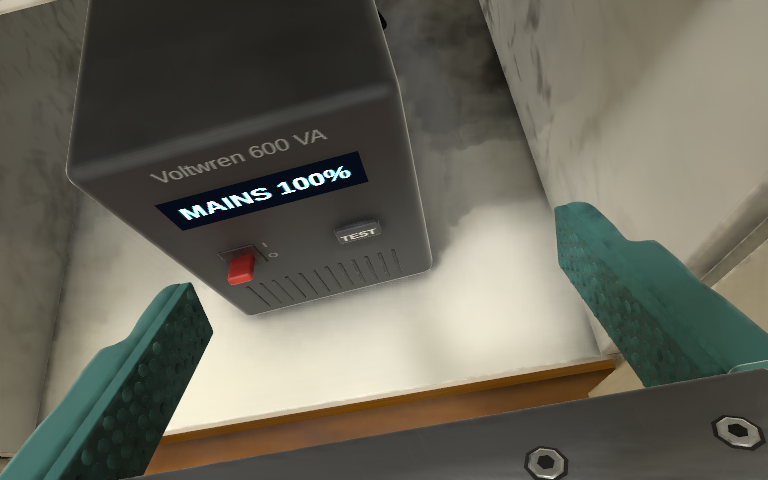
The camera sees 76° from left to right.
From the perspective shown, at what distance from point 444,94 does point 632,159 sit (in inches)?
10.02

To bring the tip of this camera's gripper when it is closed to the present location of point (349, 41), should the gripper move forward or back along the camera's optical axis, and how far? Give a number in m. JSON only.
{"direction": "forward", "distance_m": 0.063}

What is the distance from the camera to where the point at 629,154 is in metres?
0.227

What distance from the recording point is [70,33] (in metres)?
0.506

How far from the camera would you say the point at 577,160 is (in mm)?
299

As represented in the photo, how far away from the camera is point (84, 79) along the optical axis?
233 millimetres

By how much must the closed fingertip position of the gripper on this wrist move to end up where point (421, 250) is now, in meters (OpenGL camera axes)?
(0.028, 0.003, -0.182)

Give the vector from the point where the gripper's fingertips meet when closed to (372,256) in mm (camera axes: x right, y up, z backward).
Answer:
(-5, -1, -175)

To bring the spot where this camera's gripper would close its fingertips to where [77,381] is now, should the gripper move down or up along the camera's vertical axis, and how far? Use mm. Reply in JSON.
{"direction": "down", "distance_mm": 23}

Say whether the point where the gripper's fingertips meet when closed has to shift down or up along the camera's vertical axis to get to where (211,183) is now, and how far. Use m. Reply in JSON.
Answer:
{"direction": "up", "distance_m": 0.036}

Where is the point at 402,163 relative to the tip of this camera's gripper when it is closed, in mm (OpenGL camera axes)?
(12, 48, -93)

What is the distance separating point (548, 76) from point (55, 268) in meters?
0.423

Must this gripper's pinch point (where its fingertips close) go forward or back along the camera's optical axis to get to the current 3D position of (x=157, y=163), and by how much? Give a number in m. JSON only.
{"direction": "forward", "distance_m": 0.059}

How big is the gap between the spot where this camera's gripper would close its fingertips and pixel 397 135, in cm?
9.5

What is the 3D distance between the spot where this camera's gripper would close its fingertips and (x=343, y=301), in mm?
230

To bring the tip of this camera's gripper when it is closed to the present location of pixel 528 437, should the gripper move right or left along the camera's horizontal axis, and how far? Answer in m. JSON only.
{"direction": "right", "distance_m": 0.020}

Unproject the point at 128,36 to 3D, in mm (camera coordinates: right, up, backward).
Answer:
(-125, 100, -243)

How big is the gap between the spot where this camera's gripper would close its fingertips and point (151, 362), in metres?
0.066

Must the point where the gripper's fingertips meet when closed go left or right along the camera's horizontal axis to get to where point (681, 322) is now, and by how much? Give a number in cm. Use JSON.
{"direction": "right", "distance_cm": 5.6}

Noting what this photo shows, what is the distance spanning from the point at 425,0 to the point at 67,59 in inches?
14.42
